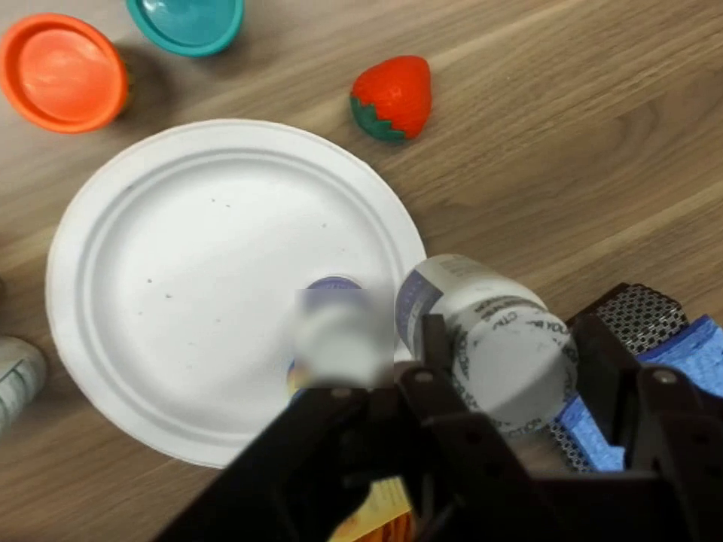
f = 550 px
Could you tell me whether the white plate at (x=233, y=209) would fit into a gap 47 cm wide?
Yes.
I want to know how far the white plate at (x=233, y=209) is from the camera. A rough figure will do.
Approximately 13 in.
